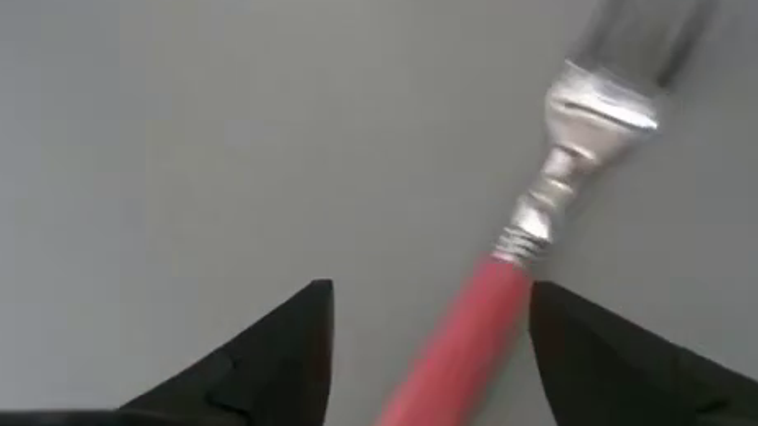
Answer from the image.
- lateral correction for the pink-handled fork seen at [514, 318]: right
- EE vertical move in image to aim at the pink-handled fork seen at [514, 318]: down
